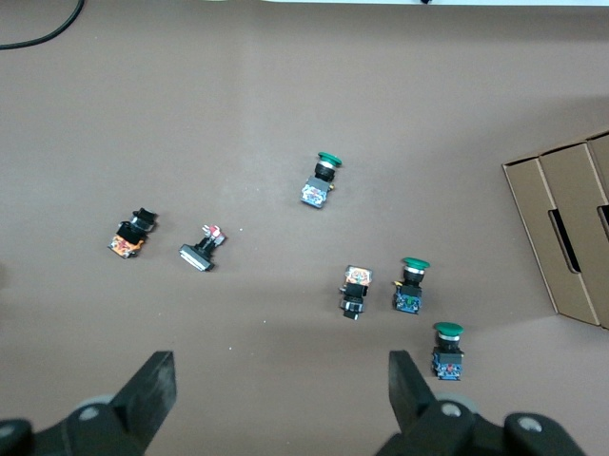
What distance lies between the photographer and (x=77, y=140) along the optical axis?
569mm

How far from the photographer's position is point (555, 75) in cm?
55.9

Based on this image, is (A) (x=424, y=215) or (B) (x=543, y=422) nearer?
(B) (x=543, y=422)

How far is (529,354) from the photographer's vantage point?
0.558 m

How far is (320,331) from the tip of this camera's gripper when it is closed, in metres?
0.411

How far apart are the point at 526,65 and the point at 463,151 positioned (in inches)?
6.50

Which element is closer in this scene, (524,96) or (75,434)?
(75,434)

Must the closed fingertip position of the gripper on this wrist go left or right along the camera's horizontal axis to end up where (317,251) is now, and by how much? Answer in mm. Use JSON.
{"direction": "right", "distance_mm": 27}

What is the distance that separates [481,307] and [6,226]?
74.6 cm

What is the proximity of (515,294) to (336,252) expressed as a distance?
0.281m

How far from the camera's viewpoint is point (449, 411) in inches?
4.07

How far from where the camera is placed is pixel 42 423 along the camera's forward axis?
1.863ft

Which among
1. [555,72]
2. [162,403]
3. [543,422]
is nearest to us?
[543,422]

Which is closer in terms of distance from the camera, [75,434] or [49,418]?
[75,434]

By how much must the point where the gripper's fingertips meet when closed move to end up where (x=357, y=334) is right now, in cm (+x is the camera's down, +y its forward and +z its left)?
(10.1, 39.8, -8.8)

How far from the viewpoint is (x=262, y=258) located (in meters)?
0.564

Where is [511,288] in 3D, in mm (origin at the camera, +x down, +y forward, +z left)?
(90, 559, -313)

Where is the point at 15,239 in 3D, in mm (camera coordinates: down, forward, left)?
(16, 567, 453)

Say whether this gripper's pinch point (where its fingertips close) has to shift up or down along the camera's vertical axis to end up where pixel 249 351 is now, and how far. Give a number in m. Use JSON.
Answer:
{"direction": "down", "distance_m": 0.128}

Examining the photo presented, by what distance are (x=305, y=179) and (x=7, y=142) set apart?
470 millimetres

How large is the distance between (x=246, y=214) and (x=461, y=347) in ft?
1.265

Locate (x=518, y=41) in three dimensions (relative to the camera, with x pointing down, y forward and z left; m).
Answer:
(-0.290, 0.560, -0.324)

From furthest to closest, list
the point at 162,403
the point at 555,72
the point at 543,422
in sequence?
the point at 555,72 → the point at 162,403 → the point at 543,422

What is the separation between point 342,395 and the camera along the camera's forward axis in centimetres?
56.2

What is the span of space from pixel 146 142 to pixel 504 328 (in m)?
0.622

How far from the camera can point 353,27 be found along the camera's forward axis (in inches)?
22.19

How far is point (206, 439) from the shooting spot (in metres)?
0.564
